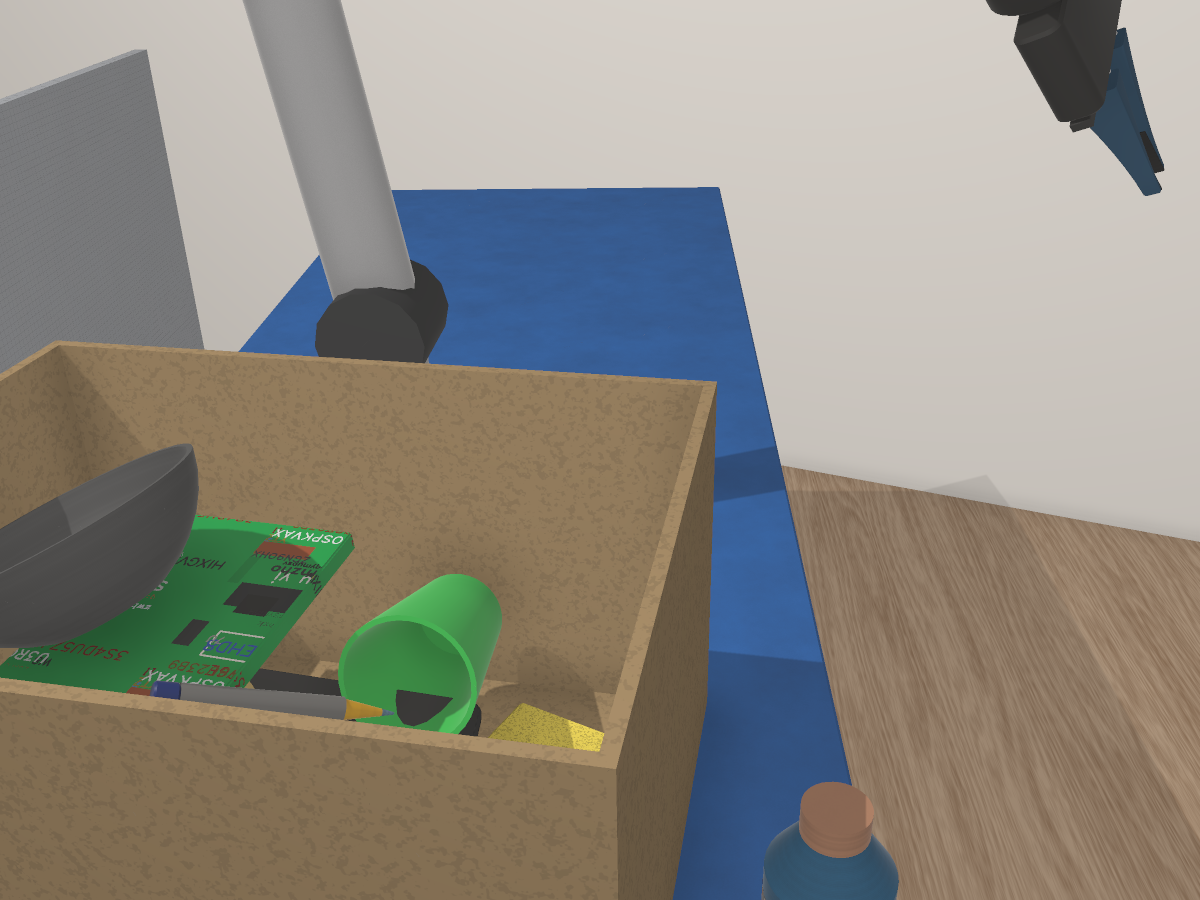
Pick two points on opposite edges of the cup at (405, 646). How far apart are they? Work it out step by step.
Actual span ≈ 7.2 cm
Endpoints: (357, 630), (485, 672)
Apparent span = sqrt((485 - 357)^2 + (672 - 630)^2) = 135 px
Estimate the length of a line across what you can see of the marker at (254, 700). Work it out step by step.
Actual span ≈ 11.8 cm
Endpoints: (150, 691), (393, 712)
Apparent span = sqrt((393 - 150)^2 + (712 - 691)^2) = 244 px
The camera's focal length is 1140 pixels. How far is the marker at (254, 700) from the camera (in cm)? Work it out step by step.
Depth = focal length * actual span / apparent span = 1140 * 11.8 / 244 = 55.1 cm
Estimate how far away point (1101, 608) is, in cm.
239.0
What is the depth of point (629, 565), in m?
0.672
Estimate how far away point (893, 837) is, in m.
1.843
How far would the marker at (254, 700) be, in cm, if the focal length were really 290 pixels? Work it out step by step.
Depth = focal length * actual span / apparent span = 290 * 11.8 / 244 = 14.0 cm
